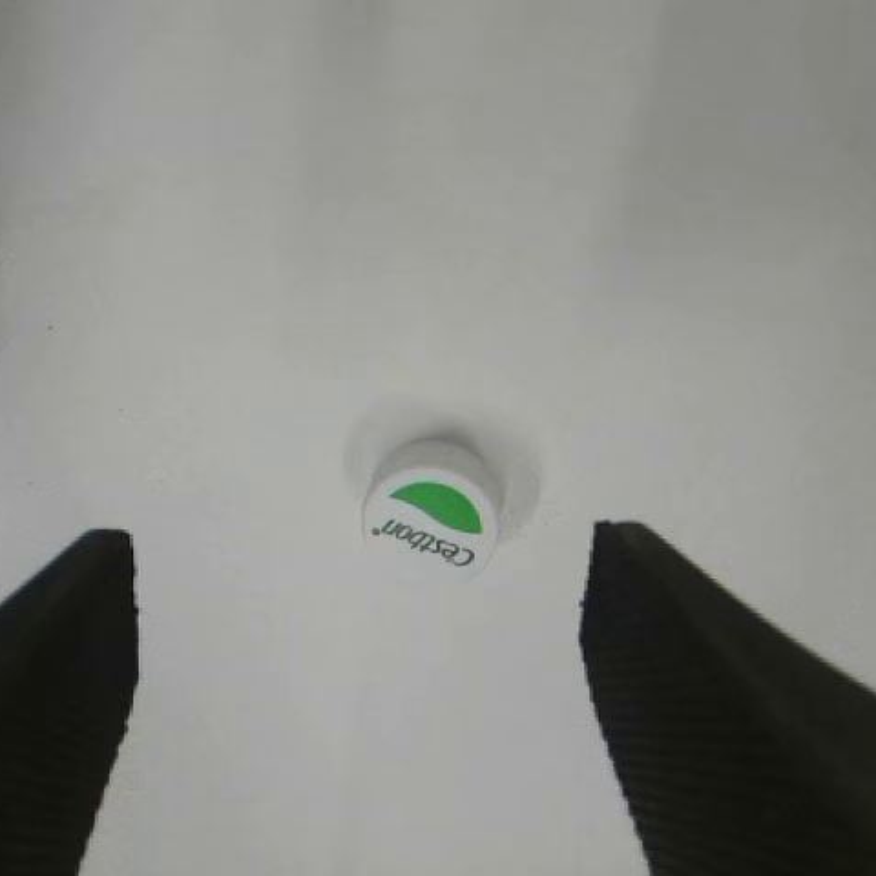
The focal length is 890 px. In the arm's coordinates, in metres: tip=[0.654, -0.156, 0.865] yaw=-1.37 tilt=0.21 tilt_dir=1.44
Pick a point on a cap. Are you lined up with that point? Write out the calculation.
Cap: pixel (427, 511)
Where the gripper would land: (422, 409)
Offset right in the picture ≈ 0.003 m
Offset up in the picture ≈ -0.021 m
Picture right, in the arm's axes = (cos(yaw), sin(yaw)) = (cos(-1.37), sin(-1.37)) = (0.199, -0.980)
Picture up, in the arm's axes = (-sin(yaw), cos(yaw)) = (0.980, 0.199)
Move = offset right × picture right + offset up × picture up = 0.003 × (0.199, -0.980) + (-0.021) × (0.980, 0.199) = (-0.020, -0.007) m
Target = tip + move = (0.654, -0.156) + (-0.020, -0.007) = (0.634, -0.163) m
Length of the move = √((-0.020)² + (-0.007)²) = 0.021 m
Lined up (within 0.02 m)? 0.021 ≥ 0.02, so no
